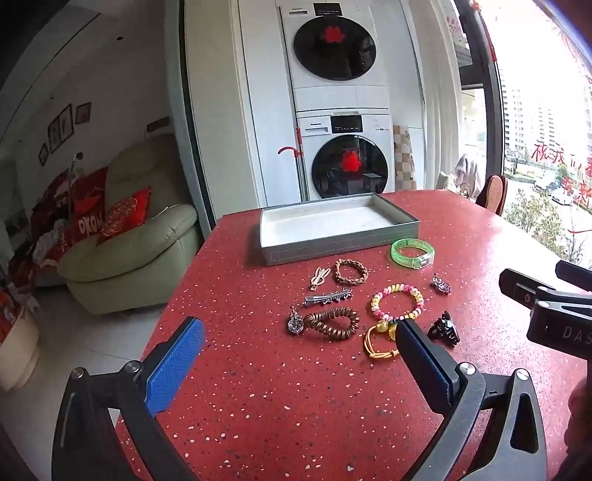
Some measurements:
In this picture, how far from the camera is the point at (117,293), in cm? Number only.
93.9
Need depth of the point at (154,289) from the camera. (in cm) Number only.
92.3
What's the distance to the point at (242,352) from the camera position, in cm? Number only.
26.9
Tell me the distance from the camera to the point at (278,84). (in cm) Number only.
110.6
i need the depth for the point at (302,415)
(in cm) Number only.
17.2
